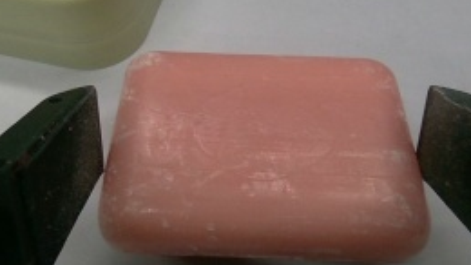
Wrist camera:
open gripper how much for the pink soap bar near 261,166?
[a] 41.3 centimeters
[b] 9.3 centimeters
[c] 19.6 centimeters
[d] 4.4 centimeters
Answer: d
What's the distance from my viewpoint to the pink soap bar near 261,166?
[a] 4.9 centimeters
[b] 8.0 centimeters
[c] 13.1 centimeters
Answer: b
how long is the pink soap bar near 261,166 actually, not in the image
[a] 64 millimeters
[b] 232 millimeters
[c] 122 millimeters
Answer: a
